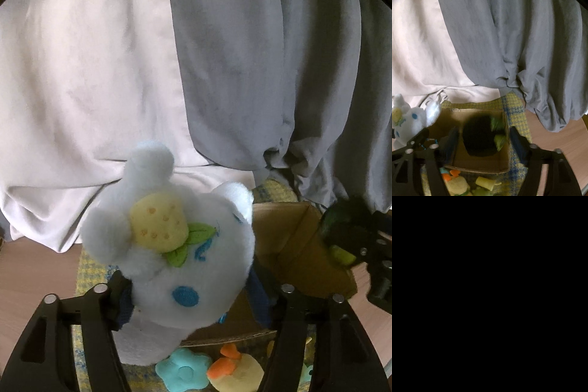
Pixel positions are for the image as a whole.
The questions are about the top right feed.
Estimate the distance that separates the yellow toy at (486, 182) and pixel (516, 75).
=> About 41.3 cm.
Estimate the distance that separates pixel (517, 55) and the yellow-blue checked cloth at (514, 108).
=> About 23.8 cm.
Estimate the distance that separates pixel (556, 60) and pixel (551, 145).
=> About 34.8 cm.
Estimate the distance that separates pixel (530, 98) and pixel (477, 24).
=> About 37.1 cm.
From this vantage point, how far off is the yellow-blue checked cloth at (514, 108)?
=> About 42.1 cm.
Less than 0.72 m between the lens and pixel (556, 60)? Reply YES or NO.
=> YES.
